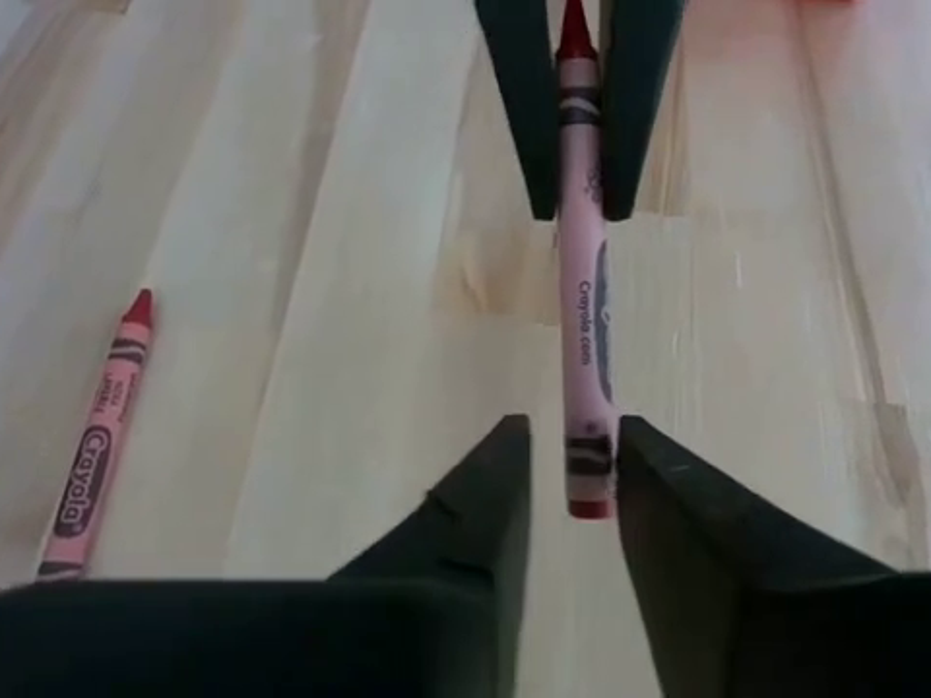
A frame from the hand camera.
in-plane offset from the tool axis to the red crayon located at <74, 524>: left 12.3cm; down 4.1cm
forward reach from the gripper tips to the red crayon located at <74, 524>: 3.4cm
